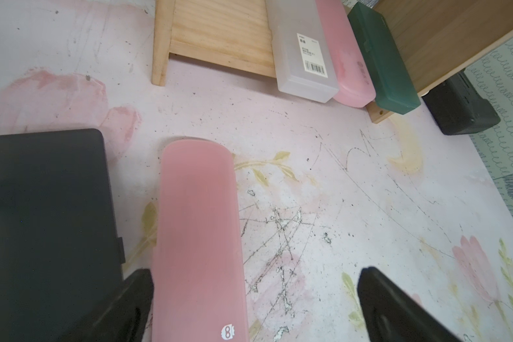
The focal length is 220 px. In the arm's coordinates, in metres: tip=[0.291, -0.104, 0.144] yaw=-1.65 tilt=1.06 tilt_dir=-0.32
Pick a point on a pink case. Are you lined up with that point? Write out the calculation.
Pink case: pixel (199, 296)
Spot straight below the gripper: (203, 287)
Gap right in the image ≈ -0.003 m
Gap up in the image ≈ -0.006 m
Image right, in the arm's axes = (cos(yaw), sin(yaw)) = (cos(-1.65), sin(-1.65)) = (-0.079, -0.997)
Image up, in the arm's axes = (-sin(yaw), cos(yaw)) = (0.997, -0.079)
Move = gap right × image right + gap up × image up = -0.003 × (-0.079, -0.997) + (-0.006) × (0.997, -0.079) = (-0.006, 0.003) m
New position = tip + move = (0.291, -0.104) + (-0.006, 0.003) = (0.285, -0.101) m
Length of the move = √((-0.006)² + 0.003²) = 0.007 m
Lined up (within 0.02 m)? 0.007 < 0.02, so yes
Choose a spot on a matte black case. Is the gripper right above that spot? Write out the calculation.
Matte black case: pixel (54, 253)
Spot straight below the gripper: (203, 287)
Gap right in the image ≈ -0.105 m
Gap up in the image ≈ 0.017 m
Image right, in the arm's axes = (cos(yaw), sin(yaw)) = (cos(-1.65), sin(-1.65)) = (-0.079, -0.997)
Image up, in the arm's axes = (-sin(yaw), cos(yaw)) = (0.997, -0.079)
Move = gap right × image right + gap up × image up = -0.105 × (-0.079, -0.997) + 0.017 × (0.997, -0.079) = (0.025, 0.103) m
New position = tip + move = (0.291, -0.104) + (0.025, 0.103) = (0.316, -0.001) m
Length of the move = √(0.025² + 0.103²) = 0.106 m
Lined up (within 0.02 m)? 0.106 ≥ 0.02, so no
